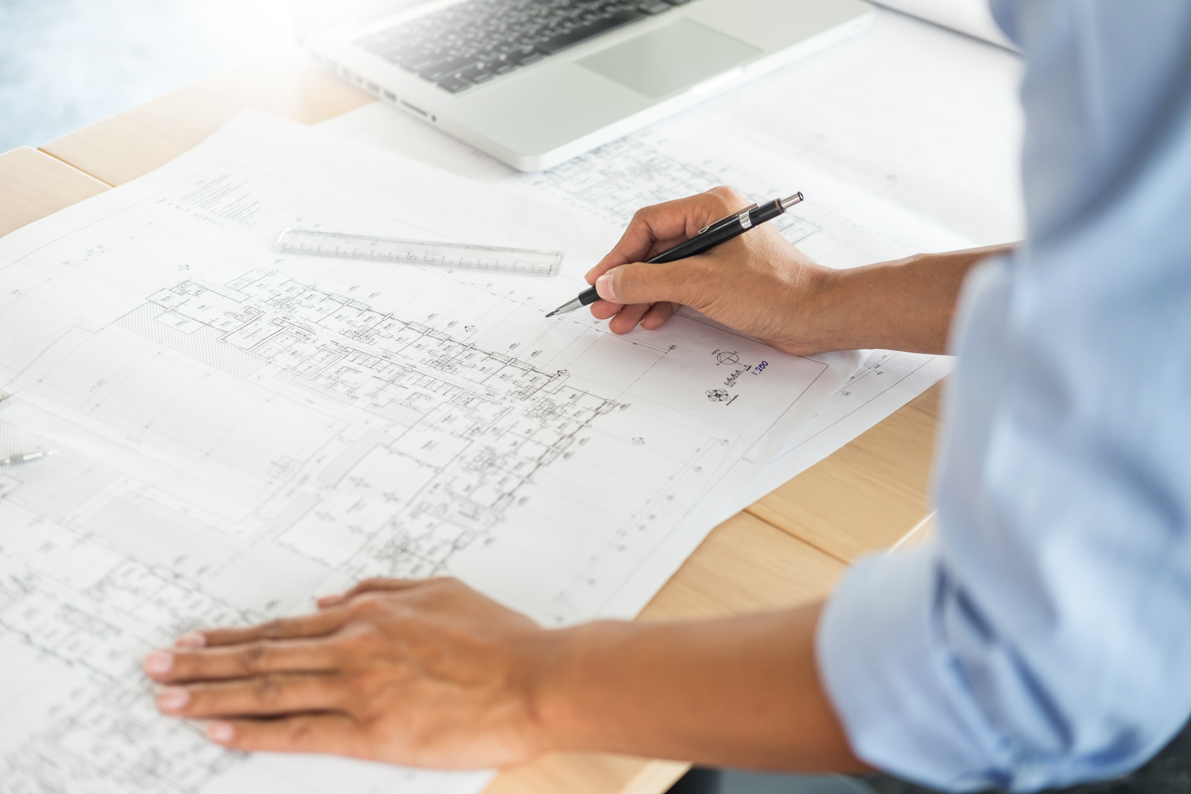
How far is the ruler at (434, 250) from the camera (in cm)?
96.9
